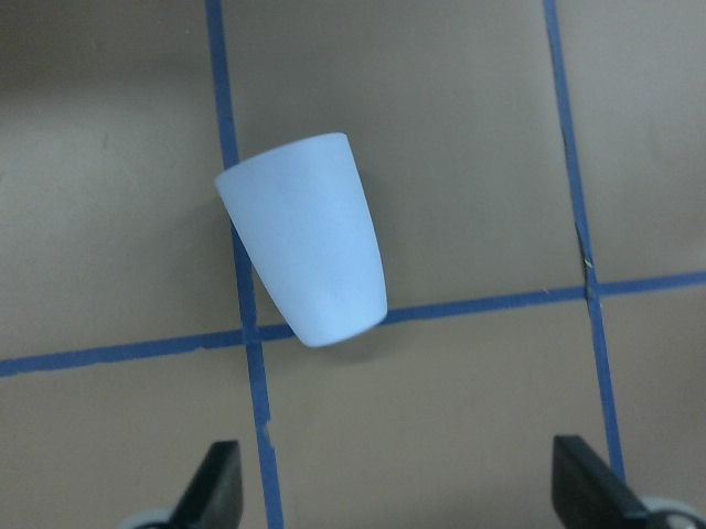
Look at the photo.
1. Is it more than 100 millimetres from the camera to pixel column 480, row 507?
Yep.
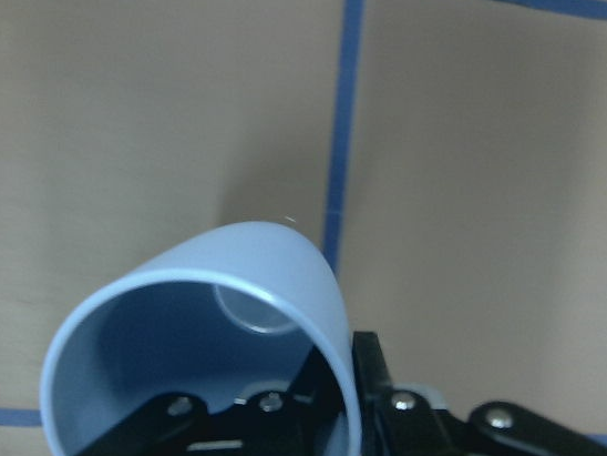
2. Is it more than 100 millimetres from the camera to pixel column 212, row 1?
Yep.
